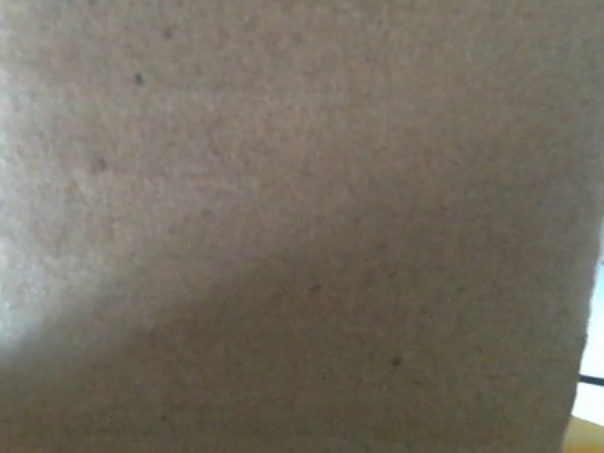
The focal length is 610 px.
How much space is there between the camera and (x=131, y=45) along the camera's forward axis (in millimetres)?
51

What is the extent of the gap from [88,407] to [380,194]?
0.034 metres

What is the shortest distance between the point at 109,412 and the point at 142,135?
0.026 meters

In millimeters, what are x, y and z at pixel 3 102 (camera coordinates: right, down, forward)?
(-26, -11, 51)

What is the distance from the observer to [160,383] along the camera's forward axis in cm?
5.7

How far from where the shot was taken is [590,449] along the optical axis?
0.074 m

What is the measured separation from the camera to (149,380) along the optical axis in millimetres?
57

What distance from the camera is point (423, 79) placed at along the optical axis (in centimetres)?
5.5

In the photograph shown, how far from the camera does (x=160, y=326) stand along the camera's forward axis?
0.184ft

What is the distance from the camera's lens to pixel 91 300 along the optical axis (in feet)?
0.180

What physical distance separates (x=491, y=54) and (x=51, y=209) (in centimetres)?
4.2

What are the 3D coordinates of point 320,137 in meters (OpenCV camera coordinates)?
(0.002, -0.008, 0.055)

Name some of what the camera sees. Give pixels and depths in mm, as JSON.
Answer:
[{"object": "cardboard wall", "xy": [282, 157], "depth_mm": 55}]

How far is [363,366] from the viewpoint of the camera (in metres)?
0.059
